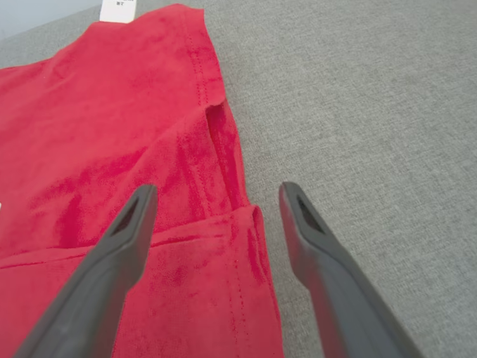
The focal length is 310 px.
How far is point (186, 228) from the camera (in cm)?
15.7
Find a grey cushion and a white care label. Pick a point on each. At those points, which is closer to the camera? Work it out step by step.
Grey cushion: pixel (449, 137), depth ≈ 17.3 cm
White care label: pixel (117, 12), depth ≈ 23.1 cm
Depths: 17.3 < 23.1
Closer: grey cushion
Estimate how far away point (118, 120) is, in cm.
20.6
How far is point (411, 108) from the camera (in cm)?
18.6
